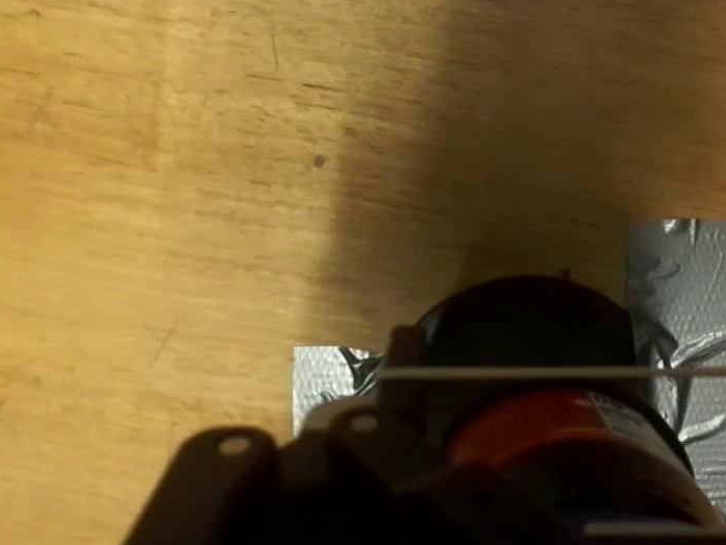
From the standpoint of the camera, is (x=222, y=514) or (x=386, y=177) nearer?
(x=222, y=514)

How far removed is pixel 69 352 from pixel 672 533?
23.4 centimetres

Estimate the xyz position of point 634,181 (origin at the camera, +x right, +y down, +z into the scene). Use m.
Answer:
(0.091, -0.030, 0.245)

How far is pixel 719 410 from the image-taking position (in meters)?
0.260

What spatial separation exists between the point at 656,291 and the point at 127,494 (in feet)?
0.663

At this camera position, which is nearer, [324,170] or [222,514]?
[222,514]

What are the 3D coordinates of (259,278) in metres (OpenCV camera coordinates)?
(-0.034, 0.002, 0.267)

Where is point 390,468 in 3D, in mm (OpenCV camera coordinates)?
(4, 27, 106)

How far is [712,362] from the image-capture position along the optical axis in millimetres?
257

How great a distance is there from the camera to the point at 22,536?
30.0 cm

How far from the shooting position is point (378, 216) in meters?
0.258

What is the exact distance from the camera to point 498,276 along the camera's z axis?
258 mm

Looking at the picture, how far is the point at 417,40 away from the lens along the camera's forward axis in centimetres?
24.2

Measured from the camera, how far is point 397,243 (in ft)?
0.850

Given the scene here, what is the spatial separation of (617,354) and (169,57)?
0.567 ft

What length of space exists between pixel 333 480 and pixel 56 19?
0.199m

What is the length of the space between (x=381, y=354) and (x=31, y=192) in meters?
0.127

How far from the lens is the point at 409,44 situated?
243 millimetres

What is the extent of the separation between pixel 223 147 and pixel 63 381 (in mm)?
101

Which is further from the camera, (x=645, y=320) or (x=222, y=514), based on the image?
(x=645, y=320)

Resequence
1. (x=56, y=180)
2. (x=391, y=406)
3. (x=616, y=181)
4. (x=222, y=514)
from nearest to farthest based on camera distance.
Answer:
(x=222, y=514) → (x=391, y=406) → (x=616, y=181) → (x=56, y=180)

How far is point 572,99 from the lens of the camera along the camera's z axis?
0.790 ft

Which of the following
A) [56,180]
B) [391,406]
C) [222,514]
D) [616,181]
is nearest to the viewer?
[222,514]
